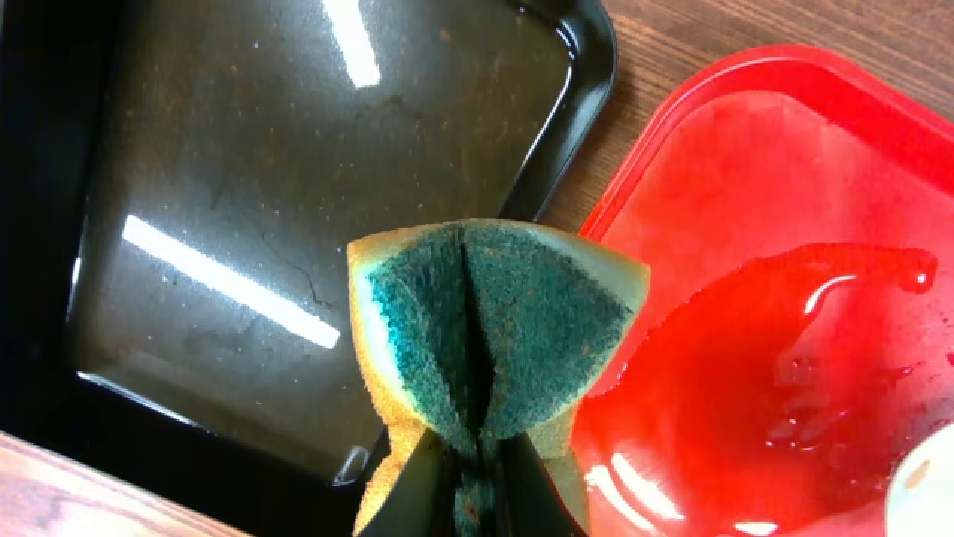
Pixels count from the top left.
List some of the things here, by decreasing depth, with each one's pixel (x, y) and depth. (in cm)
black tray: [184, 188]; 21.4 cm
red tray: [790, 211]; 19.9 cm

